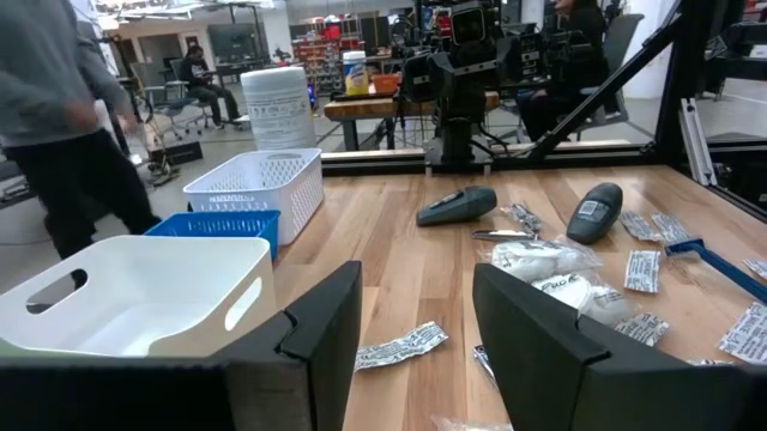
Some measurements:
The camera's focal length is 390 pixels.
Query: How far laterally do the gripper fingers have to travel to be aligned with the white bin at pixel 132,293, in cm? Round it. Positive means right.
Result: -28
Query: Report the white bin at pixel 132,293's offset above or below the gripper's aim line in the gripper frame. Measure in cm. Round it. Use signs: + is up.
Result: -16
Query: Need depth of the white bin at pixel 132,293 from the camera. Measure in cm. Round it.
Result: 41
